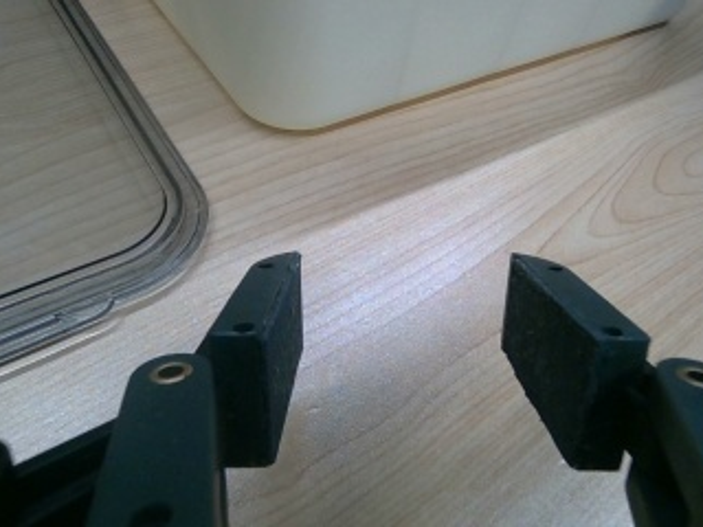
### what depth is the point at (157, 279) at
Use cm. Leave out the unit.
13.5

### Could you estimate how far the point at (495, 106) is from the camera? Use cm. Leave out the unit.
20.7

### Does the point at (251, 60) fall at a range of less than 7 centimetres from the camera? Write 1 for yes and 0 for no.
0

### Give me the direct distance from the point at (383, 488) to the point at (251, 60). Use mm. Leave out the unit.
136

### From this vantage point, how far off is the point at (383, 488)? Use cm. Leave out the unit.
10.9

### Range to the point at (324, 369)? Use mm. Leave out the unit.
125

